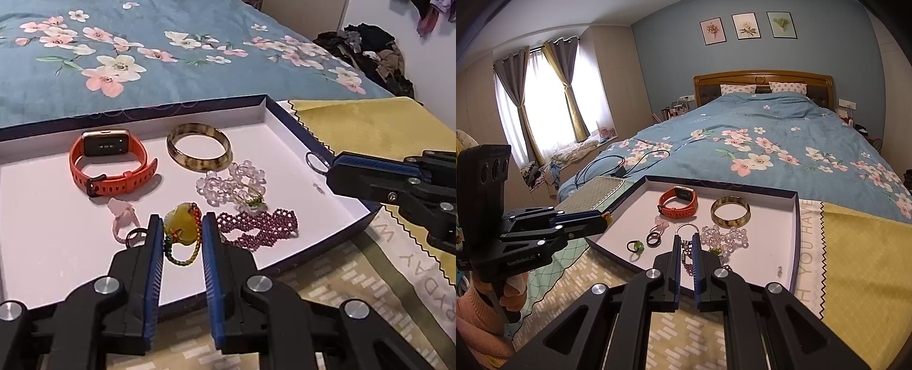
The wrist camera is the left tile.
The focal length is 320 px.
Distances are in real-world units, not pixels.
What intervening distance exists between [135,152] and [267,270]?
15.4cm

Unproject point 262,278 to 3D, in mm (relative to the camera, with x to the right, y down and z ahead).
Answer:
(10, 27, 88)

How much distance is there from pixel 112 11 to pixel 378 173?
968 mm

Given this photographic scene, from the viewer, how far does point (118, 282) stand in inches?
3.17

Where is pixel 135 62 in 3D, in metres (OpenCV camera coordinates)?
(-0.175, -0.235, 0.564)

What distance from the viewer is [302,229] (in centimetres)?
26.4

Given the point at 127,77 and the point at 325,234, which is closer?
the point at 325,234

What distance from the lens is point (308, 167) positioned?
0.327 m

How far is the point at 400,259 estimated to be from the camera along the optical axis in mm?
261

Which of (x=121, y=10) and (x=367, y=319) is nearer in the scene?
(x=367, y=319)

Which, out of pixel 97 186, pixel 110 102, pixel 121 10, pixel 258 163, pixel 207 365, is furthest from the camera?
pixel 121 10

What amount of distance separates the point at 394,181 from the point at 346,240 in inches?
4.64

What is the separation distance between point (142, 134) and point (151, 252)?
0.719 feet

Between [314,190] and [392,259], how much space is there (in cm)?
10.3

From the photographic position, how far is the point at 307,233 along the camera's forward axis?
0.261 meters

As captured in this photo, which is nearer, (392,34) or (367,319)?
(367,319)

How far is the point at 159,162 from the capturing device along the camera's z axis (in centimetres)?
28.3

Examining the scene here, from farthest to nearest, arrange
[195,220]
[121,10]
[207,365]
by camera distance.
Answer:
[121,10] > [207,365] > [195,220]

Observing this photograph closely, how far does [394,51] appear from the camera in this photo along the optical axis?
1.498 m

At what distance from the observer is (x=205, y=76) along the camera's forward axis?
0.589 metres

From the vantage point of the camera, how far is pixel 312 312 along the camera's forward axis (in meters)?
0.083

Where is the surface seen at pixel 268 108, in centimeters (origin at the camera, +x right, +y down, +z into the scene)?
(4.8, -8.8, 36.1)

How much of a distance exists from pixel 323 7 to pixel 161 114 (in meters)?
2.127
